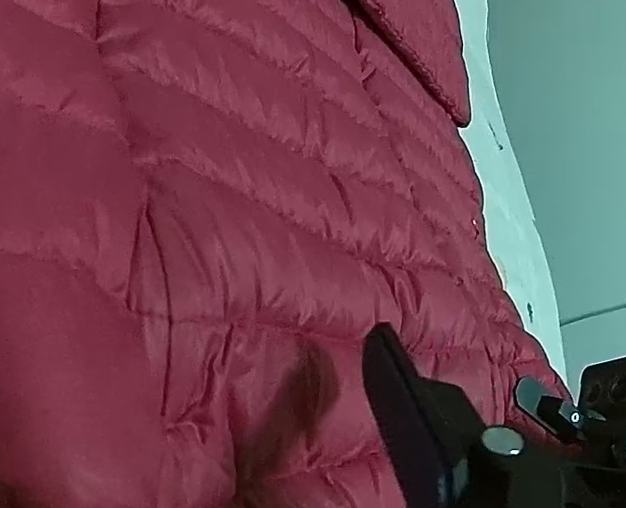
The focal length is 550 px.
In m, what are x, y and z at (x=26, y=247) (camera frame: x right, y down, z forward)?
(-0.046, 0.000, 0.081)

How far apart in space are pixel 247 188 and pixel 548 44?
1.443 m

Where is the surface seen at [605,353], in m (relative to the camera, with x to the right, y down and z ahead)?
(0.650, 0.231, 1.079)

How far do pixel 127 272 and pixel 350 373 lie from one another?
2.92 inches

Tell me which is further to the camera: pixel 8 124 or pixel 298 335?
pixel 298 335

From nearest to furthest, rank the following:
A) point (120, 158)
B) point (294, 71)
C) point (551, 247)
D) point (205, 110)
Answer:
point (120, 158)
point (205, 110)
point (294, 71)
point (551, 247)

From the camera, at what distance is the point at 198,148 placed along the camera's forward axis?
145mm

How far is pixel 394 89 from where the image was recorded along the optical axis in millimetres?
329

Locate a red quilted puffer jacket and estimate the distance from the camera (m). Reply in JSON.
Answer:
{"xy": [150, 117], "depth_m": 0.135}

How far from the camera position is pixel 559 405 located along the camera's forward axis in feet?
0.859

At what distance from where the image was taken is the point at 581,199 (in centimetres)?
119.0

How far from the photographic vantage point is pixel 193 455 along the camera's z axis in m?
0.107

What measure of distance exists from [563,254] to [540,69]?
501mm

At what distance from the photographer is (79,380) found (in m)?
0.078

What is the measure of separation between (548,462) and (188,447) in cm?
7.0

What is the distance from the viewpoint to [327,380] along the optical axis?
14.3cm

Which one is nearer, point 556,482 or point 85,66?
point 556,482

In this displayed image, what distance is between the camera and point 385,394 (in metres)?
0.114
